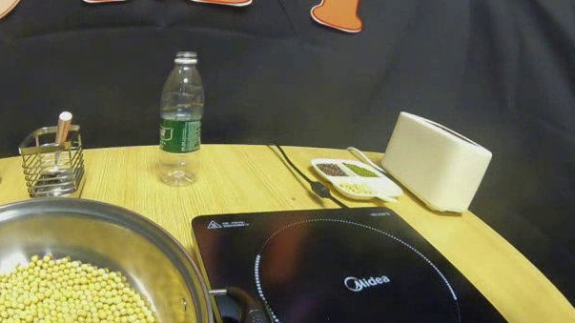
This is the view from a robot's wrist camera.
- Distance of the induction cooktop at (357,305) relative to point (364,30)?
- 80.3 centimeters
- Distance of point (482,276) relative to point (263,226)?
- 36.2 centimeters
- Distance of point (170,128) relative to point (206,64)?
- 31.8 centimeters
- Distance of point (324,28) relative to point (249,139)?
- 40.2 centimeters
